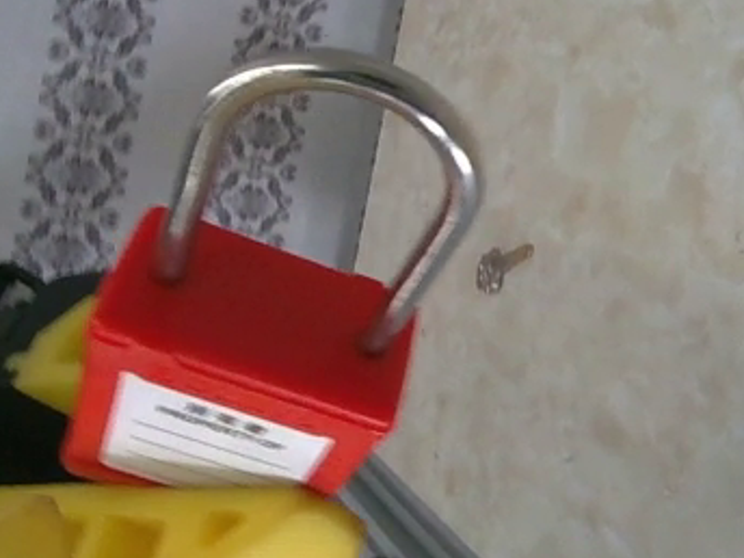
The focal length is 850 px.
**From the camera's view, which way should the small key @ (x=502, y=260) be slid if it is meant to get closer to the padlock sideways: right or left?**
left

**In image terms, which way, left or right, should the gripper shift to go from the padlock over to the small key @ (x=502, y=260)?**
right

